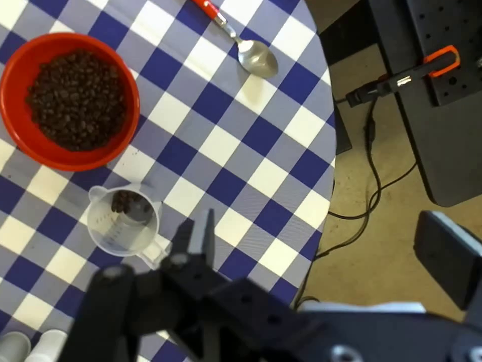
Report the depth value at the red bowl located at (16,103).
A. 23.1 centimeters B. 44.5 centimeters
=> B
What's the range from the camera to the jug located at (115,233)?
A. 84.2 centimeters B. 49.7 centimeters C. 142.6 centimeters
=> B
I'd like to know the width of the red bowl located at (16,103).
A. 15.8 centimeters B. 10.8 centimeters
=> A
